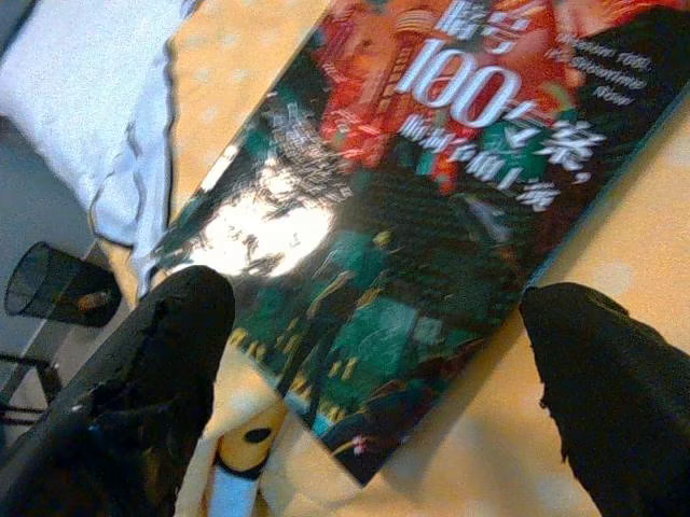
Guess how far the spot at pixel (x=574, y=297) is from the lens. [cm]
8.8 centimetres

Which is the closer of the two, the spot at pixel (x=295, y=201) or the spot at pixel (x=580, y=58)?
The spot at pixel (x=580, y=58)

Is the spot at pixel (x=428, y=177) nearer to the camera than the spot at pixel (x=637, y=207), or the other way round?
The spot at pixel (x=637, y=207)

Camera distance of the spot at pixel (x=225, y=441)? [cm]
19.4 centimetres

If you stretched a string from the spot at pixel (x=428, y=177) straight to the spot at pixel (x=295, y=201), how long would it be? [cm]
5.7 centimetres

